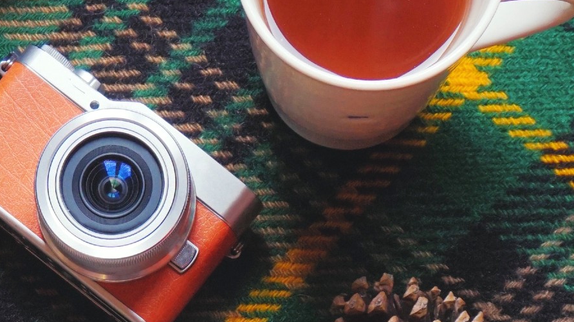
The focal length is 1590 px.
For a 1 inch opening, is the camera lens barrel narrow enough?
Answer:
no
